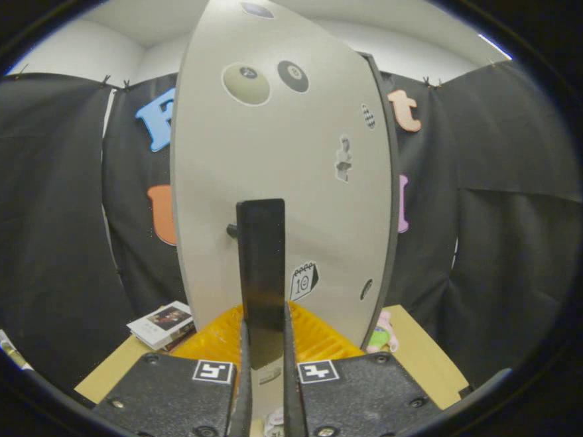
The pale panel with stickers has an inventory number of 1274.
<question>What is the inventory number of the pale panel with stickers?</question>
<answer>The panel's inventory number is 1274.</answer>
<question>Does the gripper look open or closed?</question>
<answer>It looks mostly closed, with its two sides close together around the middle.</answer>
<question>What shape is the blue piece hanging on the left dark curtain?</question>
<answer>The letter F</answer>
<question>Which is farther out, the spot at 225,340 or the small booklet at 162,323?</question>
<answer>the small booklet</answer>
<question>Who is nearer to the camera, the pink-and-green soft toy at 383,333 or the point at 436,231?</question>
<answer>the pink-and-green soft toy at 383,333</answer>
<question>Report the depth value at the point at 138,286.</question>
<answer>about 83.1 centimetres</answer>
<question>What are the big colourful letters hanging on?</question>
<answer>The black curtains</answer>
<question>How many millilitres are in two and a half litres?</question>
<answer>There are 2500 millilitres in two and a half litres.</answer>
